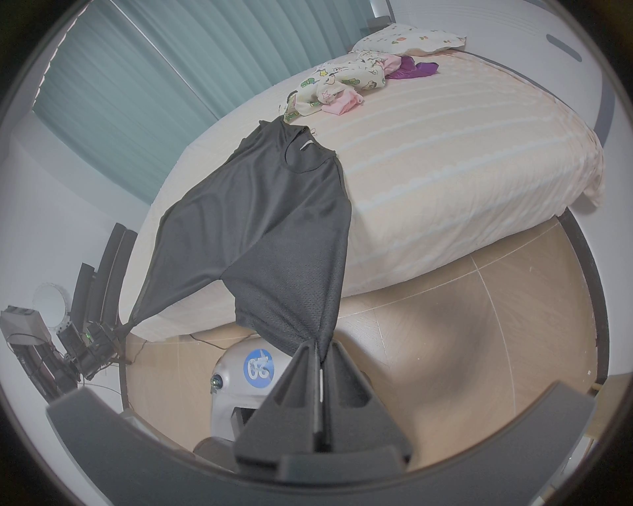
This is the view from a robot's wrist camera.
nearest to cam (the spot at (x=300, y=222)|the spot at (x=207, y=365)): The spot at (x=300, y=222).
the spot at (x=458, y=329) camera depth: 410 millimetres.
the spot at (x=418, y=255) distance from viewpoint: 256 millimetres.
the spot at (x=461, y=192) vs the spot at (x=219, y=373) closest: The spot at (x=461, y=192).
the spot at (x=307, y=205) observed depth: 221 millimetres.
